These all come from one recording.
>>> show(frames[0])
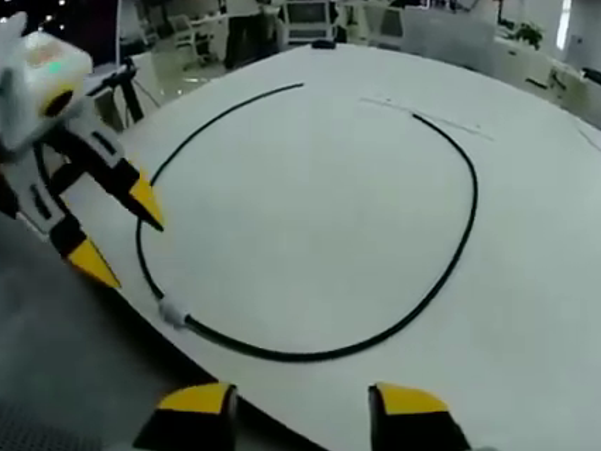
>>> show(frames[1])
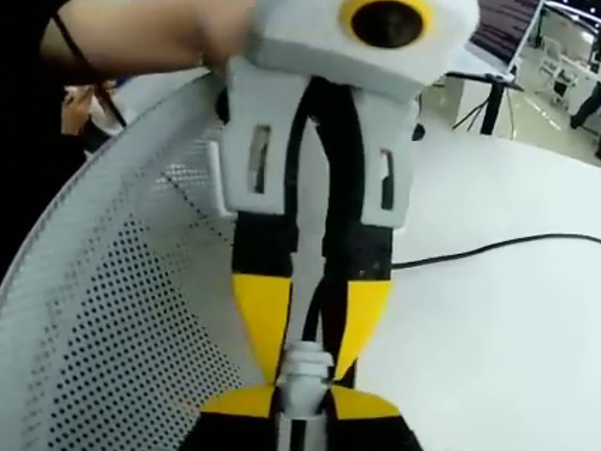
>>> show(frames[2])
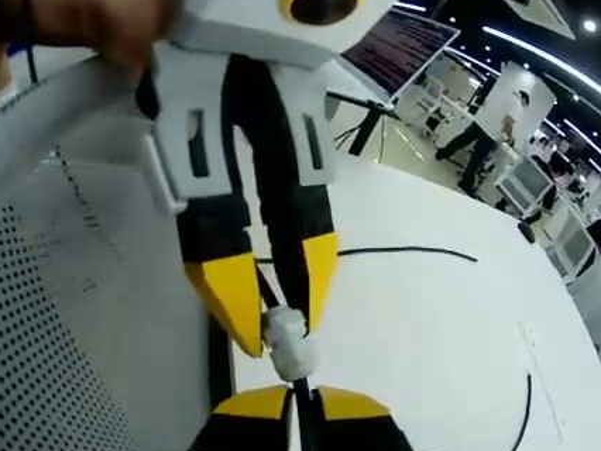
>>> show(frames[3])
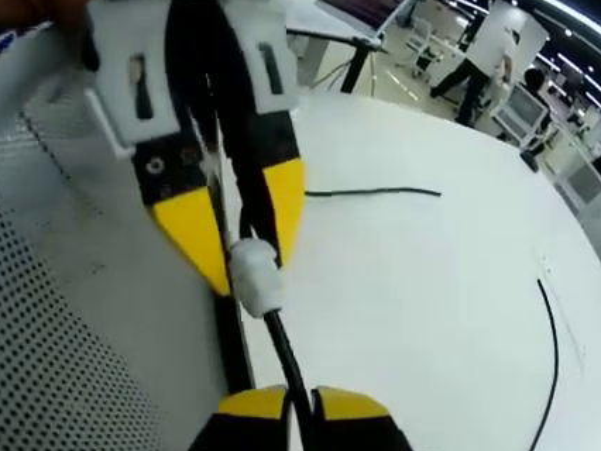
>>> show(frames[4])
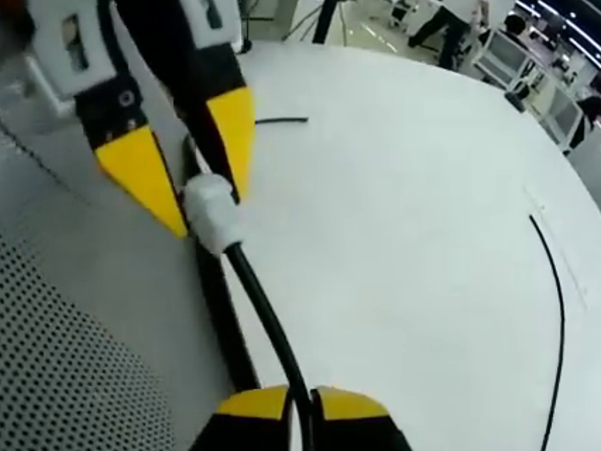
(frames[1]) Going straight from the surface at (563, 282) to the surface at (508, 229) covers 11.8 cm.
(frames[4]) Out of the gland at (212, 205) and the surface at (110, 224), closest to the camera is the gland at (212, 205).
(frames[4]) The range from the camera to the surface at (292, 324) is 23.5 cm.
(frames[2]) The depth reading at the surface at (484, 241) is 65.9 cm.
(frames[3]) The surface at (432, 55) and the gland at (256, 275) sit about 545.2 cm from each other.
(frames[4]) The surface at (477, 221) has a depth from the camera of 37.0 cm.
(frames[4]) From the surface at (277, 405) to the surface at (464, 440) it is 24.8 cm.
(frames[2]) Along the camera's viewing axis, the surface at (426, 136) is 479.8 cm out.
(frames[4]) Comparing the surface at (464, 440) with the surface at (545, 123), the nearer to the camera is the surface at (464, 440).
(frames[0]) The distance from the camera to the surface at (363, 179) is 38.6 cm.
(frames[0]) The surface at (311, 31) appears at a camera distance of 259.2 cm.
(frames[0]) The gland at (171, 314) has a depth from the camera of 24.6 cm.
